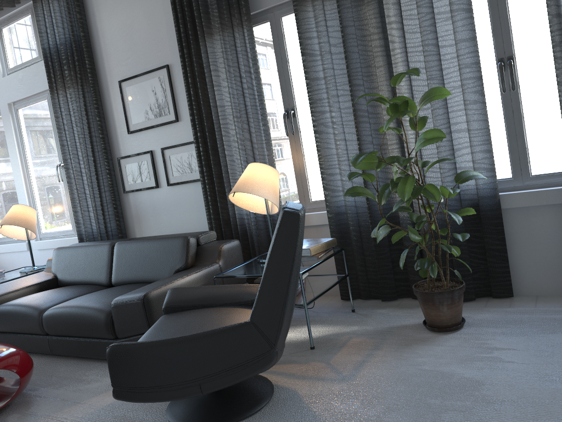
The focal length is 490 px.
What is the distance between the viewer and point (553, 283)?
2.75 metres

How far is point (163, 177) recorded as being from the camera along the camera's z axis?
4130mm

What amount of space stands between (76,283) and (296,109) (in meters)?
2.12

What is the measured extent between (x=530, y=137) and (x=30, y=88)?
4.52m

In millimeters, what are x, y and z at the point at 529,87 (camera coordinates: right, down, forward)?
(1398, -582, 2731)

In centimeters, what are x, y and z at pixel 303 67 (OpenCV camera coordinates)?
(15, -82, 323)

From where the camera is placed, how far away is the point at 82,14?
14.0ft

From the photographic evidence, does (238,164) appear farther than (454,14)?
Yes

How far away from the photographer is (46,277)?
12.6 feet

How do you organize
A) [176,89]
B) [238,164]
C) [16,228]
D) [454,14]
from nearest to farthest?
[454,14], [238,164], [176,89], [16,228]

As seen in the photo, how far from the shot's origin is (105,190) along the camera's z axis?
441 centimetres

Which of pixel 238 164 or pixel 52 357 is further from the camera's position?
pixel 238 164

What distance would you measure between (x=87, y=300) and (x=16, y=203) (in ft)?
9.93

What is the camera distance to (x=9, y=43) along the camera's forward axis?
505 centimetres

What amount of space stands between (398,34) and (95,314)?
2.39 metres

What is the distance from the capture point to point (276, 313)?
185 cm

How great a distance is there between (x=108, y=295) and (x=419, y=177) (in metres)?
1.97

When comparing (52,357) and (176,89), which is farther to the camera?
(176,89)

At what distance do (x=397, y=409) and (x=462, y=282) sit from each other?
3.04ft

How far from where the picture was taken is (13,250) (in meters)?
5.35

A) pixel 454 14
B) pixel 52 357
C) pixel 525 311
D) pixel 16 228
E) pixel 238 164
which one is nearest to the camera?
pixel 525 311

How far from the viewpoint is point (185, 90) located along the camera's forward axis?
378cm

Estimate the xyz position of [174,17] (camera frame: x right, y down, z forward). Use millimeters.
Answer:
(-815, -1330, 3730)
